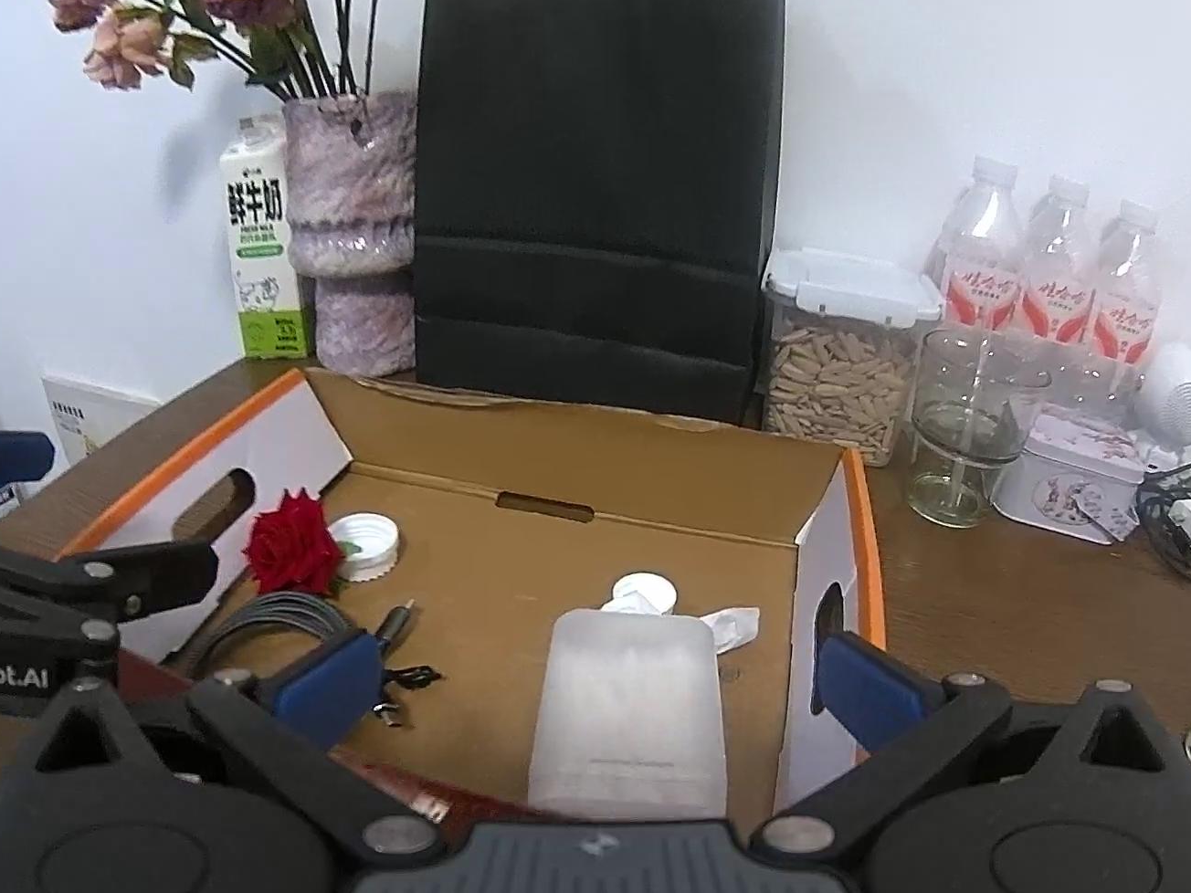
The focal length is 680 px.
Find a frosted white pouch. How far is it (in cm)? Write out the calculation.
Pixel: (629, 716)
Edges: (539, 714), (721, 714)
Size in the image = 721 - 539 = 182 px
Physical size ≈ 6.3 cm
Distance = focal length * physical size / size in the image = 680 * 6.3 / 182 = 23.5 cm
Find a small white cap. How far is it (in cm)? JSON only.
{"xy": [645, 593], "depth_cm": 32.9}
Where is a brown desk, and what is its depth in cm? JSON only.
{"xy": [1013, 620], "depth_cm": 32.5}
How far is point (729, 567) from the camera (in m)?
0.361
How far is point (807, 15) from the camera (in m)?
0.404
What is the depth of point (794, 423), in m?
0.461
